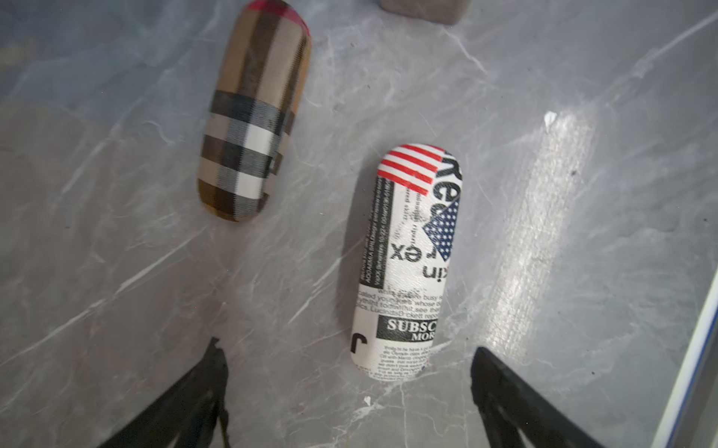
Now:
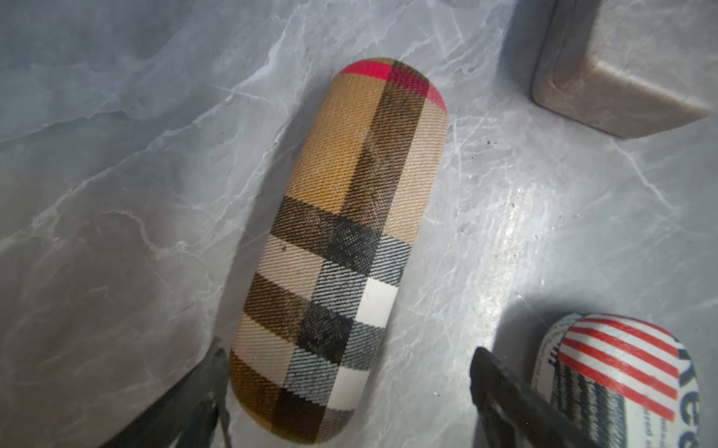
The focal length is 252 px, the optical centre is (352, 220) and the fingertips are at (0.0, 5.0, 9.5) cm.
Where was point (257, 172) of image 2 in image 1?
[214, 88]
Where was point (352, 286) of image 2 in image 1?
[241, 129]
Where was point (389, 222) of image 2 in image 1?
[259, 93]
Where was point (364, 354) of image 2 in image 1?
[252, 166]
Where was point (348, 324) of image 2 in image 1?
[241, 149]
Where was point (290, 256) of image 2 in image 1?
[215, 120]
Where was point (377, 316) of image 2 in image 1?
[257, 145]
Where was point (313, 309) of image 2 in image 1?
[226, 144]
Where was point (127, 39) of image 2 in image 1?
[139, 16]
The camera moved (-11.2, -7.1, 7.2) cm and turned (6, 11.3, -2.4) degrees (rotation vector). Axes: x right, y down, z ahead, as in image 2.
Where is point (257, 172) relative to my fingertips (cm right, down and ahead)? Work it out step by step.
Same point in image 1: (214, 88)
Lens distortion: small
Corrected for the turn = (214, 88) rotated by (-6, -11.3, 2.4) degrees = (157, 98)
Parallax in x = 157 - 257 = -100 px
Pixels from centre = 157 - 352 = -195 px
Depth = (focal length · move right - pixels from centre · move ahead) / parallax = (252 · (-11.2) - (-195) · 7.2) / (-100) = (-2822.4 - (-1404)) / (-100) = -1418.4 / (-100) = 14.2 cm
Right of the camera ≈ -5.3 cm
Down from the camera ≈ -2.5 cm
Offset = (right, down, depth) - fingertips = (-5.3, -2.5, 14.2) - (0.0, 5.0, 9.5) = (-5.3, -7.5, 4.7) cm
Between the fingers? no
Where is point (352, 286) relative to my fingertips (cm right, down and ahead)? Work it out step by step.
Same point in image 1: (241, 129)
Lens distortion: small
Corrected for the turn = (241, 129) rotated by (-6, -11.3, 2.4) degrees = (184, 144)
Parallax in x = 184 - 352 = -168 px
Pixels from centre = 184 - 352 = -168 px
Depth = (focal length · move right - pixels from centre · move ahead) / parallax = (252 · (-11.2) - (-168) · 7.2) / (-168) = (-2822.4 - (-1209.6)) / (-168) = -1612.8 / (-168) = 9.6 cm
Right of the camera = (x - centre x) · depth / focal length = (352 - 352) · 9.6 / 252 = 0.0 cm
Down from the camera = (y - centre y) · depth / focal length = (286 - 220) · 9.6 / 252 = 2.5 cm
Offset = (right, down, depth) - fingertips = (0.0, 2.5, 9.6) - (0.0, 5.0, 9.5) = (0.0, -2.5, 0.1) cm
Between the fingers? no
